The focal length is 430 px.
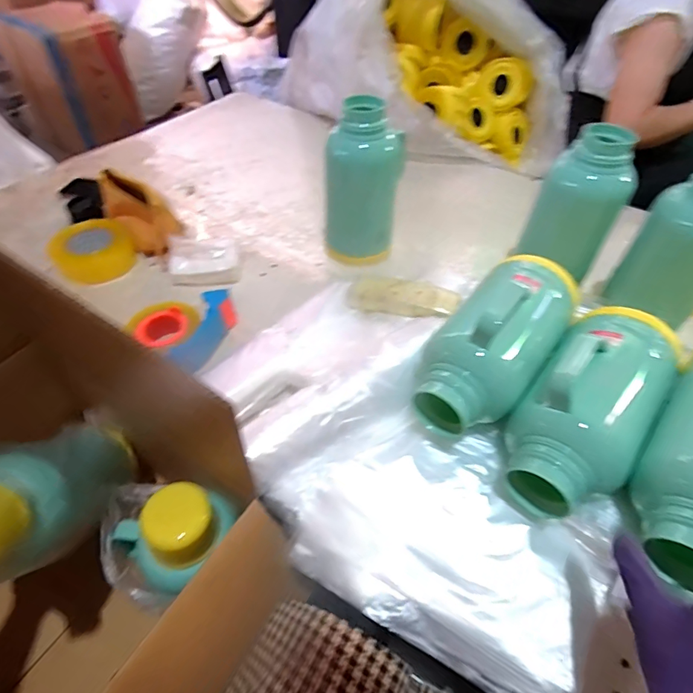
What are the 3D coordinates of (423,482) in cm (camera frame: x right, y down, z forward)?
(9.0, 15.9, 50.5)

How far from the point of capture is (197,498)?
50.9cm

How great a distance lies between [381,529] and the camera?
47.9 cm

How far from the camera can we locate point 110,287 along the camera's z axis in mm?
806

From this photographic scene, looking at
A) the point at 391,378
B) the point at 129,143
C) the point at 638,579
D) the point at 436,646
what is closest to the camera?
the point at 638,579

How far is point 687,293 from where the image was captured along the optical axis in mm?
645

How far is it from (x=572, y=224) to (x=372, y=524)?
0.557 meters

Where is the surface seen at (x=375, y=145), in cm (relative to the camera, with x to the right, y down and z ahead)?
(4.7, -32.9, 70.8)

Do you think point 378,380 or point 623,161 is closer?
point 378,380

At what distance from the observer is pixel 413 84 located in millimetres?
1176

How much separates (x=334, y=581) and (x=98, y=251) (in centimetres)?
71.5

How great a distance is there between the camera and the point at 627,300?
0.701m

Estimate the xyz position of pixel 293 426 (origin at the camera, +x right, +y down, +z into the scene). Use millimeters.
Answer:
(-65, 97, 525)

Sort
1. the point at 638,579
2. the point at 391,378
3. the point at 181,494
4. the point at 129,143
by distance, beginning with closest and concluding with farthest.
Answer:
the point at 638,579
the point at 181,494
the point at 391,378
the point at 129,143

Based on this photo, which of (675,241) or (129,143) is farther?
(129,143)

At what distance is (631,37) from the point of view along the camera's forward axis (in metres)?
0.948

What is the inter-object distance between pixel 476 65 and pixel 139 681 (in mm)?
1583

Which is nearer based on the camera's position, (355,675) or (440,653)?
(355,675)

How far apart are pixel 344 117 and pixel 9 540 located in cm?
70.9

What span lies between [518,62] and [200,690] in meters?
1.599

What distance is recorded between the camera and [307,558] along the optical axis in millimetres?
435

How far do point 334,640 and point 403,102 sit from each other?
1.090 m

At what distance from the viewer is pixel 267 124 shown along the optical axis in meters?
1.267
